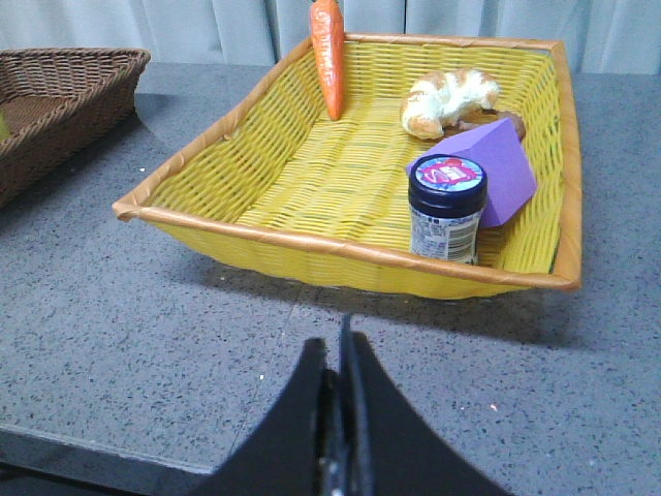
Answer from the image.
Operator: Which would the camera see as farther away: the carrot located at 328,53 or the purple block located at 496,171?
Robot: the carrot
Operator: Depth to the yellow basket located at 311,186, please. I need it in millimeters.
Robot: 467 millimeters
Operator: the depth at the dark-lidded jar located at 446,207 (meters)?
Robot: 0.304 meters
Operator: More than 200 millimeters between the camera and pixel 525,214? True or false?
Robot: true
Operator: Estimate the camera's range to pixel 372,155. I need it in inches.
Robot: 20.1 inches
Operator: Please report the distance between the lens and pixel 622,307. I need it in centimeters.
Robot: 33.8 centimeters
